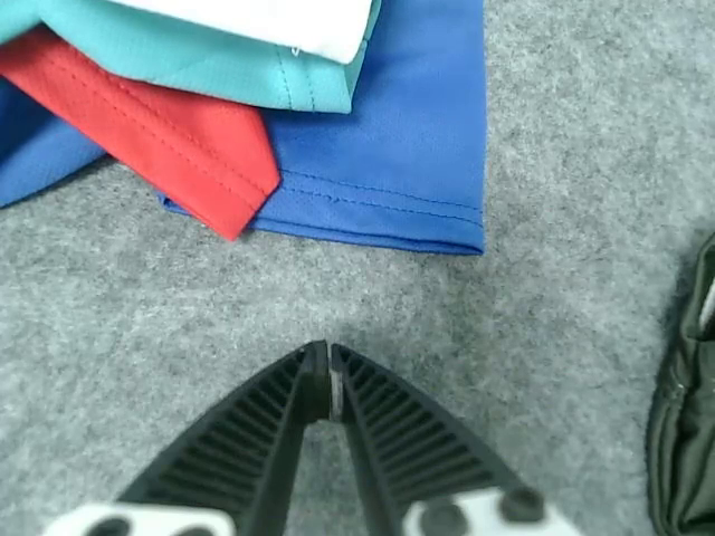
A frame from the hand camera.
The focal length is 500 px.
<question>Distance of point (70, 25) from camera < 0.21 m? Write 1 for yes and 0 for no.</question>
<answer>1</answer>
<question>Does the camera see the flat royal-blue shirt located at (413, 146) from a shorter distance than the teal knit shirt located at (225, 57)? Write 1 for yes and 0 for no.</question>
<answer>0</answer>
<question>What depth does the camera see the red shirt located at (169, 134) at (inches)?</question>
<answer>Seen from the camera, the red shirt located at (169, 134) lies at a depth of 5.5 in.</answer>
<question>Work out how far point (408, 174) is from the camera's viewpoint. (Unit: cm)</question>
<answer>From where the picture was taken, point (408, 174) is about 17.1 cm away.</answer>
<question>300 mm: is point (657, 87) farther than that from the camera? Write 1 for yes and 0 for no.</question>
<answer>0</answer>
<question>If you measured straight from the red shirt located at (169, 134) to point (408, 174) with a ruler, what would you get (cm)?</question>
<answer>The distance separating the red shirt located at (169, 134) and point (408, 174) is roughly 7.6 cm.</answer>
